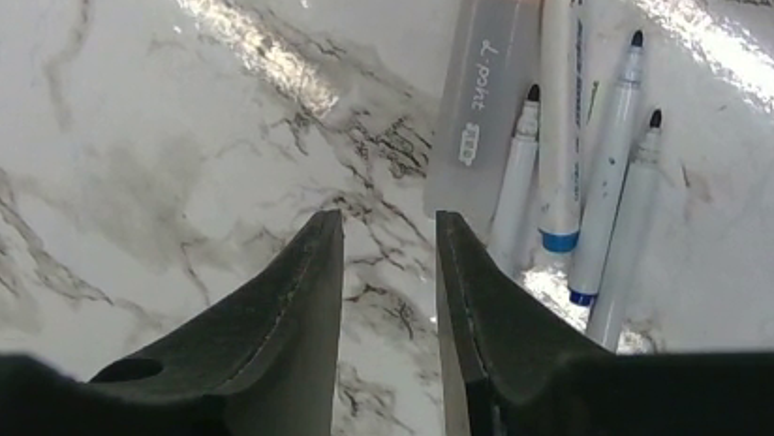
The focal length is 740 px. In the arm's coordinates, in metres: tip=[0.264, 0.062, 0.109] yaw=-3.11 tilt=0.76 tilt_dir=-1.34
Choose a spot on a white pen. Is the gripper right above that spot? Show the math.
White pen: at (615, 123)
Spot straight below the gripper: (450, 161)
Error right in the picture ≈ 0.050 m
Error up in the picture ≈ 0.010 m
Picture right, in the arm's axes = (cos(yaw), sin(yaw)) = (cos(-3.11), sin(-3.11)) = (-1.000, -0.032)
Picture up, in the arm's axes = (-sin(yaw), cos(yaw)) = (0.032, -1.000)
Move = error right × picture right + error up × picture up = 0.050 × (-1.000, -0.032) + 0.010 × (0.032, -1.000) = (-0.050, -0.012) m
New position = tip + move = (0.264, 0.062) + (-0.050, -0.012) = (0.214, 0.050) m
Length of the move = √((-0.050)² + (-0.012)²) = 0.051 m
Lined up (within 0.02 m)? 0.051 ≥ 0.02, so no
